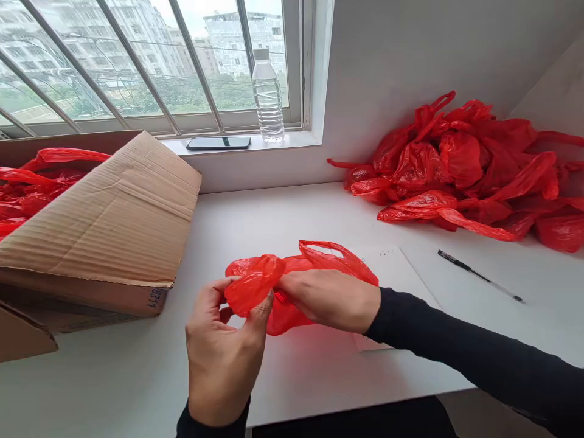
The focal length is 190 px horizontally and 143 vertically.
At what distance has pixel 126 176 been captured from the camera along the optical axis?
29.1 cm

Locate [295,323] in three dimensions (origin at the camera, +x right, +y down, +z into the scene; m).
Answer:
(0.004, 0.161, 0.223)

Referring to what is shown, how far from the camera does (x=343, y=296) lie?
0.186 meters

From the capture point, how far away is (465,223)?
0.311m

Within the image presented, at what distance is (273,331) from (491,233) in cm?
35.2

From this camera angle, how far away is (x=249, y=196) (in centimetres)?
66.4

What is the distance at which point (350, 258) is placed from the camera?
268mm

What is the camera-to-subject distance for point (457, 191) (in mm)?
447

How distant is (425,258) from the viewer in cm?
39.7

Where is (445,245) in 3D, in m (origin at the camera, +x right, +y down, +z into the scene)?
(0.340, 0.079, 0.420)

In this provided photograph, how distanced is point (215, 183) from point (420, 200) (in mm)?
598

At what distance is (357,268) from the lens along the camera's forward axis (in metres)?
0.255

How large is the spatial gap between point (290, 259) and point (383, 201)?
0.364 m

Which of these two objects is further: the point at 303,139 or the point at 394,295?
the point at 303,139

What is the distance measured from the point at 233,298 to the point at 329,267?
14.7 centimetres

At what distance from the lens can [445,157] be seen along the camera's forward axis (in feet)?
1.307

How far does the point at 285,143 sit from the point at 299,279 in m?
0.491

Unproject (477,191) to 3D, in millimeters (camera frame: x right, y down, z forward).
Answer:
(411, -81, 419)

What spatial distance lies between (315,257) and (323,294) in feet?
0.313
